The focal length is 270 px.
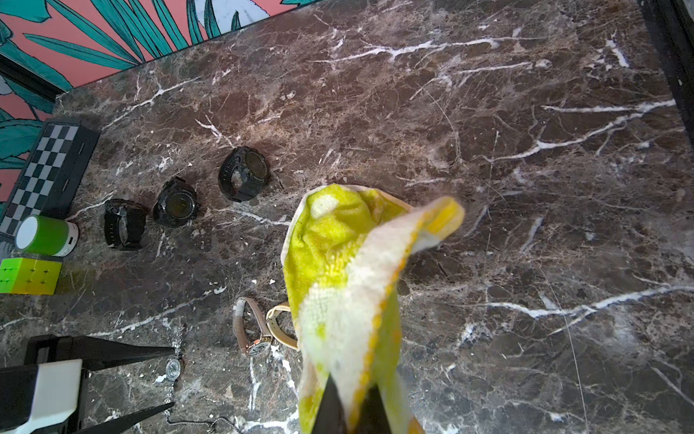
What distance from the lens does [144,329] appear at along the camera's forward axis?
40.4 cm

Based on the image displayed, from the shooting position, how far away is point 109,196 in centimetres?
51.1

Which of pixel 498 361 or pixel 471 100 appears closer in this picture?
pixel 498 361

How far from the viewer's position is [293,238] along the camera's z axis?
0.34 m

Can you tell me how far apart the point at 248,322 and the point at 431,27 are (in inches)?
18.22

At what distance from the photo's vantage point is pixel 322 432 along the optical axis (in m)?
0.06

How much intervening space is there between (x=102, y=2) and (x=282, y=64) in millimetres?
370

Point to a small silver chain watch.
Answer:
(174,368)

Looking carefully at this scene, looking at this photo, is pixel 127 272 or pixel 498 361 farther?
pixel 127 272

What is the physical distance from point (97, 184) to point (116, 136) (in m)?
0.10

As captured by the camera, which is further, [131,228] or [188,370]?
[131,228]

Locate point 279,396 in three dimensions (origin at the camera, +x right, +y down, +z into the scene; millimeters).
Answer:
(-81, 202, 319)

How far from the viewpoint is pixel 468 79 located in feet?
1.17

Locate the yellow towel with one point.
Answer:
(337, 260)

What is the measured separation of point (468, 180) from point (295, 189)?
0.754 feet

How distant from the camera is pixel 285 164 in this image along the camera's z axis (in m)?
0.41

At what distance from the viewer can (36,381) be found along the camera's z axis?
0.16 m

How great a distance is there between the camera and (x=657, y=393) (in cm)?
22.7

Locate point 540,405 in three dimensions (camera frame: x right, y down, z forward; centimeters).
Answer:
(18.1, 16.4, 24.7)
